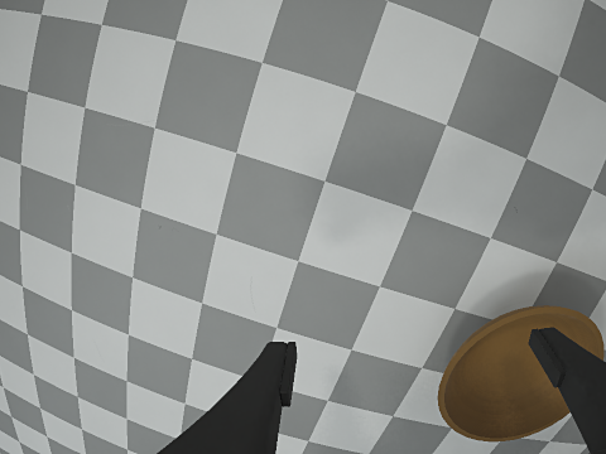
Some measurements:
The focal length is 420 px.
Which one is less deep in the scene, the bowl at x=509, y=376 or the spot at pixel x=525, y=128?
=> the spot at pixel x=525, y=128
What distance separates the spot at pixel x=298, y=310 from the spot at pixel x=480, y=319 (centimetres)?
=> 8.2 cm
Depth-wise, which is further back, the spot at pixel x=390, y=353 or the spot at pixel x=331, y=189?
=> the spot at pixel x=390, y=353
What's the length of the vector from the bowl at x=509, y=376 to the spot at pixel x=331, y=189 (centimetres)?
=> 12.8 cm
Looking at this photo, what's the depth of the spot at pixel x=149, y=236 (centimetres)?
=> 17.7 cm
